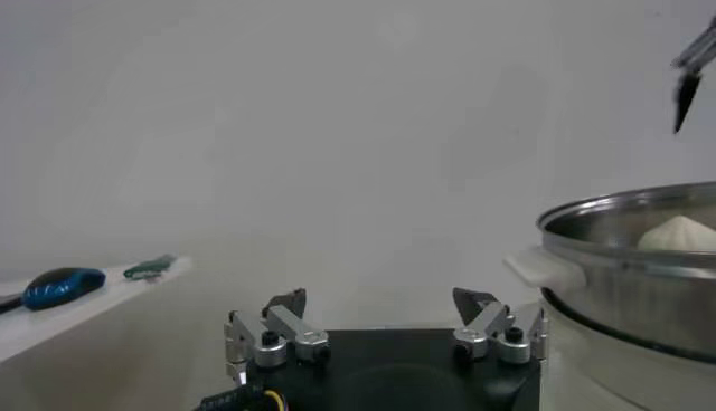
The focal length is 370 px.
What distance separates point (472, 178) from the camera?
0.629 metres

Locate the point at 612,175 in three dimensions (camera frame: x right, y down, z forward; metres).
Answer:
(0.420, -0.055, 0.609)

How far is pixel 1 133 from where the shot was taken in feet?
2.176

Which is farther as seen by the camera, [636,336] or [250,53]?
[250,53]

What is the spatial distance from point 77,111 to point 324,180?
46.2 centimetres

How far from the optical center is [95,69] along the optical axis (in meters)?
0.639

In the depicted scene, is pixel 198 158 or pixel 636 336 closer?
pixel 636 336

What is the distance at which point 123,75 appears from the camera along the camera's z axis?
2.094ft

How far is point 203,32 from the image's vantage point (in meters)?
0.620

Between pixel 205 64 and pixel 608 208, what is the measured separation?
0.647 metres

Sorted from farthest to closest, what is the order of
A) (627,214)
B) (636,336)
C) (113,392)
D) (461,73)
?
(113,392), (461,73), (627,214), (636,336)

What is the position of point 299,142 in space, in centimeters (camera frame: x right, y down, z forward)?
(-10.8, -11.5, 63.8)

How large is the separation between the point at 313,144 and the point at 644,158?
0.552 m

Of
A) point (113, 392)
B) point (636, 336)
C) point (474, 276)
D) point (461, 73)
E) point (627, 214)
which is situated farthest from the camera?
point (113, 392)

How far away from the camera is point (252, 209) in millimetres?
662

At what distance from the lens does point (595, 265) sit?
285 millimetres

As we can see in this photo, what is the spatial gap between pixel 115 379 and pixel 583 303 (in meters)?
0.853

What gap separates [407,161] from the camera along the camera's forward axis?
632 millimetres

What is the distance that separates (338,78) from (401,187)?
21.2 centimetres

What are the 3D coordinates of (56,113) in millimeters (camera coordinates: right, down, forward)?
(-547, -172, 652)

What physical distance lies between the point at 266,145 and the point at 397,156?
22.9 centimetres

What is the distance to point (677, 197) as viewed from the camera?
0.433 meters

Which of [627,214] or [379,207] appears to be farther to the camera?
[379,207]
